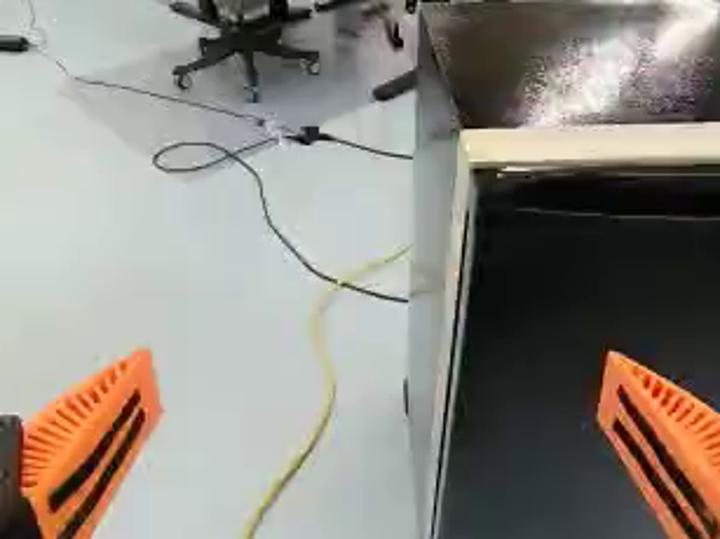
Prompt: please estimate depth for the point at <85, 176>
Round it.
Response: 1.9 m

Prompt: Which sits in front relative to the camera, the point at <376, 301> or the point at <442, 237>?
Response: the point at <442, 237>

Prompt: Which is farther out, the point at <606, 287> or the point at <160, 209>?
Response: the point at <160, 209>

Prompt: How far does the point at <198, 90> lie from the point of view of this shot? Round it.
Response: 2.4 m

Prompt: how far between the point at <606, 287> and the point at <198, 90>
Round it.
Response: 2.3 m

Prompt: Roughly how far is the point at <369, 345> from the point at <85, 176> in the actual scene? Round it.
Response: 1.2 m

